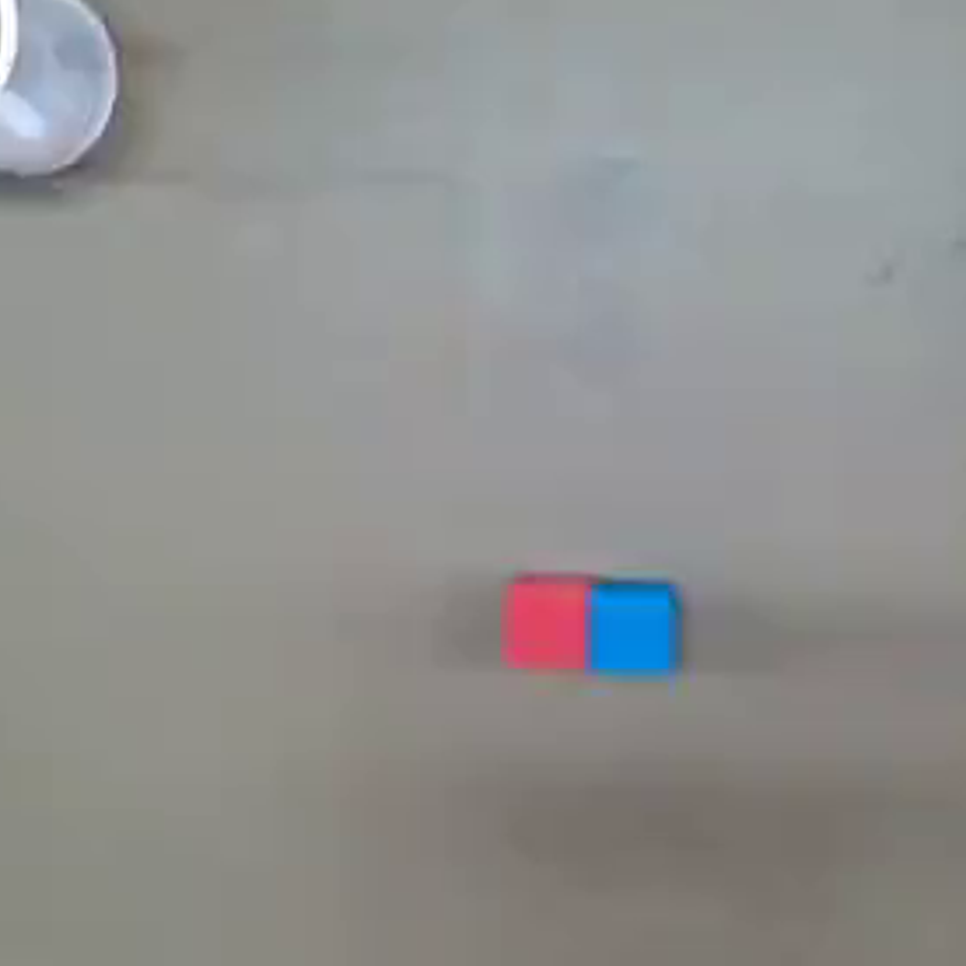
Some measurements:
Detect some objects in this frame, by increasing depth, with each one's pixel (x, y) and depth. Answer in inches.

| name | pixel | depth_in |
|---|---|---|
| blue cube | [635, 631] | 22.4 |
| red cube | [547, 617] | 22.4 |

